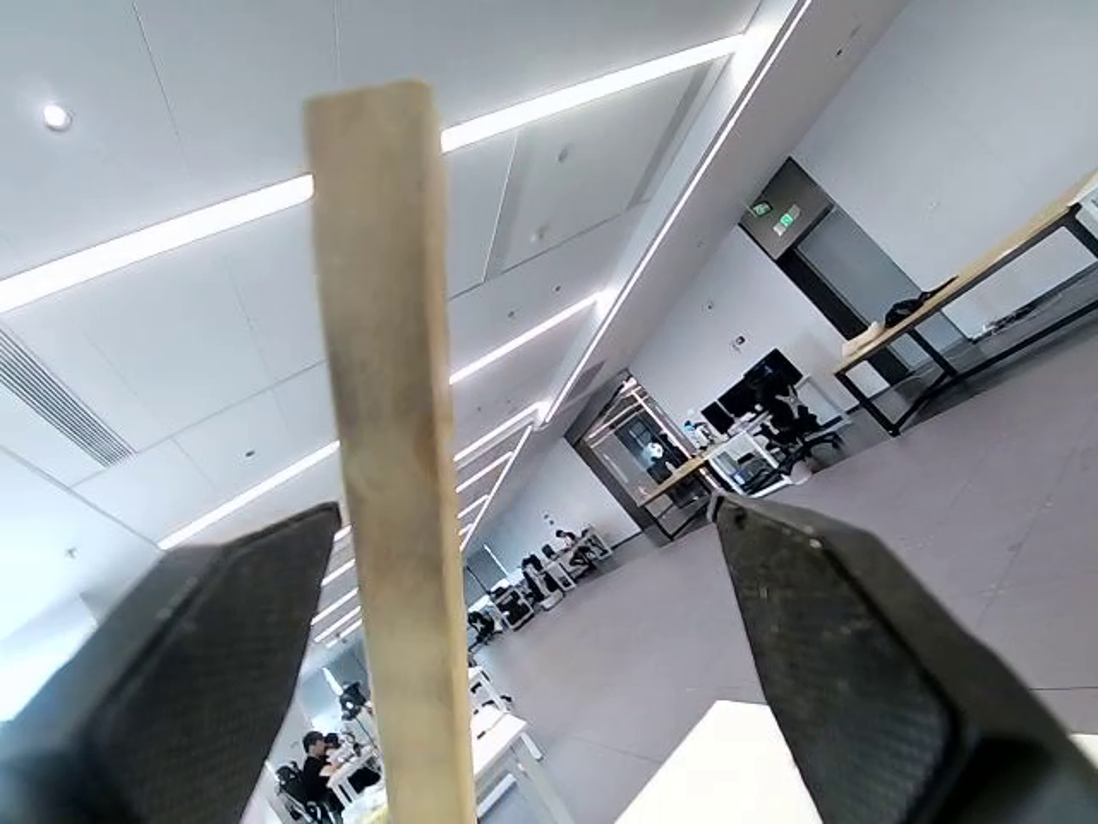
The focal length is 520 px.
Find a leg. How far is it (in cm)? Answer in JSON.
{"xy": [397, 447], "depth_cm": 8.8}
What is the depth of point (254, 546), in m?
0.070
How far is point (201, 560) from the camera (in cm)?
6.5
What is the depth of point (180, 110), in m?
1.442
